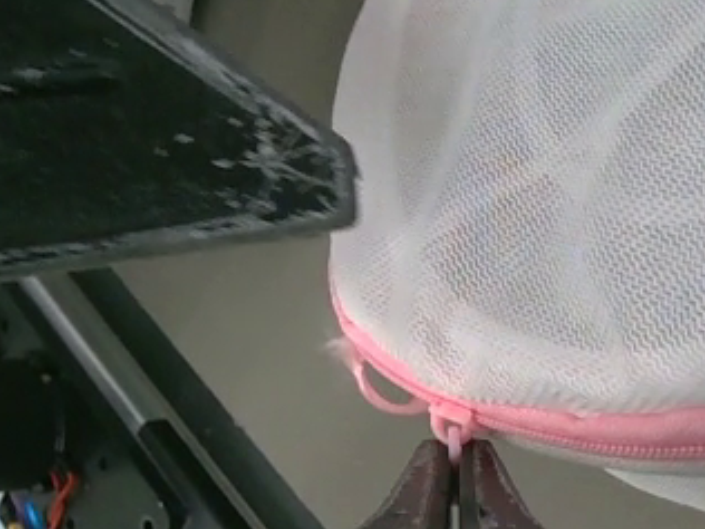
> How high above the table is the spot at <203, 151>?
around 0.181 m
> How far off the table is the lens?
around 0.261 m
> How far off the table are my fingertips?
around 0.136 m
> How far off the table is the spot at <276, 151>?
around 0.174 m
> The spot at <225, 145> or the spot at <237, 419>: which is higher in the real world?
the spot at <225, 145>
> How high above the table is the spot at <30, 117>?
around 0.197 m
